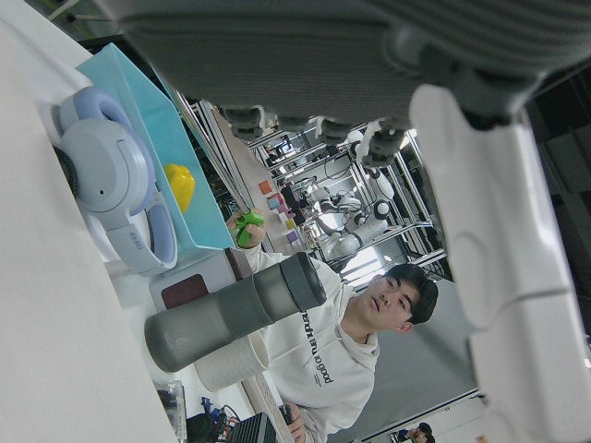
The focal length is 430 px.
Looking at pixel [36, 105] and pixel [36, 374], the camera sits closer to pixel [36, 374].
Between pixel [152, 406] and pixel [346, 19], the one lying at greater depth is pixel [152, 406].
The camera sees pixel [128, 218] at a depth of 385mm.
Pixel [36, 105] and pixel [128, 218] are 146mm apart.
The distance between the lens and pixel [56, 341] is 269mm.
